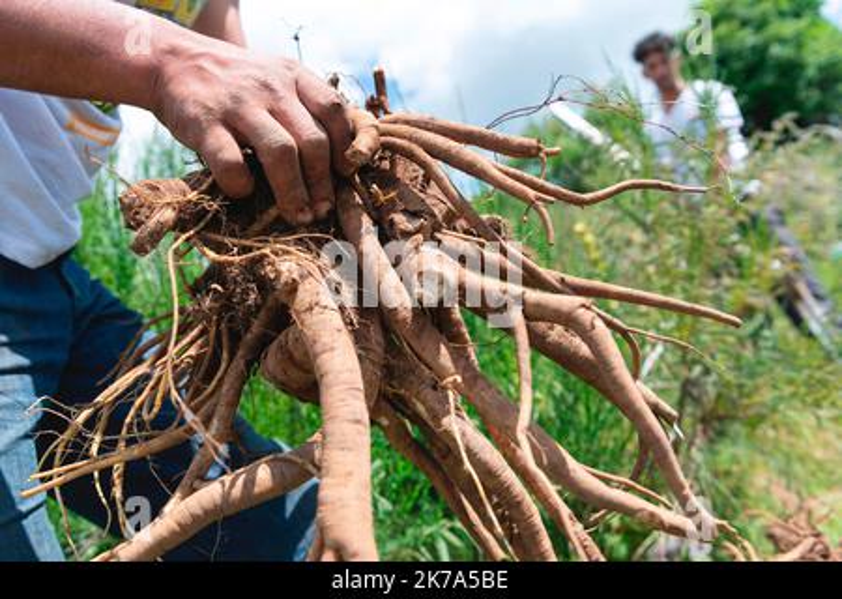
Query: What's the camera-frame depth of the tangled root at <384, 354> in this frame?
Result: Approximately 95.1 cm.
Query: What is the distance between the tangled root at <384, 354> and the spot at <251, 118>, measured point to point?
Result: Approximately 19.0 cm.
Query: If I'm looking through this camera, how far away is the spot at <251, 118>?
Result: Approximately 88.0 cm.
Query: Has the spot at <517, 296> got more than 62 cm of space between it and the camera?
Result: Yes.
